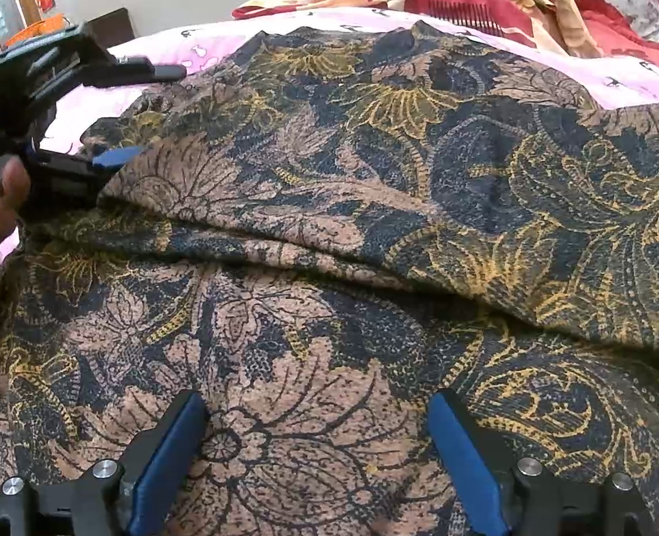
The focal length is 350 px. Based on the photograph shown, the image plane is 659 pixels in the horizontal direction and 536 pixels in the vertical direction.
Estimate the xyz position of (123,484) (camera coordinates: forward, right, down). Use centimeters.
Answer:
(5.9, -4.6, 4.8)

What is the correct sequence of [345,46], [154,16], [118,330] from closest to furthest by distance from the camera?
[118,330] → [345,46] → [154,16]

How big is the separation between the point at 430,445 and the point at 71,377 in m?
0.133

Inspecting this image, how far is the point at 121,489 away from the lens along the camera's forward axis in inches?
2.26

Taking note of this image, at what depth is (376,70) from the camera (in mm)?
206

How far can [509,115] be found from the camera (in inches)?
6.59

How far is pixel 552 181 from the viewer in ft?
0.467

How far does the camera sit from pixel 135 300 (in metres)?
0.129

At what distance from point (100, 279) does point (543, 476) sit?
182 millimetres

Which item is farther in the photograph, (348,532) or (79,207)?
(79,207)

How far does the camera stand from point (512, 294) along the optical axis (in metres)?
0.109

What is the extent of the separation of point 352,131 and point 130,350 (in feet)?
0.481

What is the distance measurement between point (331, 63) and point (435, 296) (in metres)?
0.183

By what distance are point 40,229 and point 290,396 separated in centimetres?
19.1

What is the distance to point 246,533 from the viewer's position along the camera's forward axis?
2.92 inches

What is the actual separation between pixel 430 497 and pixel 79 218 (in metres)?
0.218

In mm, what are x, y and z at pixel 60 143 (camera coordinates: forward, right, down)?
(287, -289, -145)

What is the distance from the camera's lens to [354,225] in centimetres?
13.3

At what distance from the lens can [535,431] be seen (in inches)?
3.10

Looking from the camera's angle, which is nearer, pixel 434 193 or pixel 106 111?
pixel 434 193

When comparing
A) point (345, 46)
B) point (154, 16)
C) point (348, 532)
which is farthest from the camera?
point (154, 16)

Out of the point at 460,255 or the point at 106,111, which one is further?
the point at 106,111

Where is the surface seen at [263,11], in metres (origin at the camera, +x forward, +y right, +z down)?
(0.390, -0.085, -0.361)
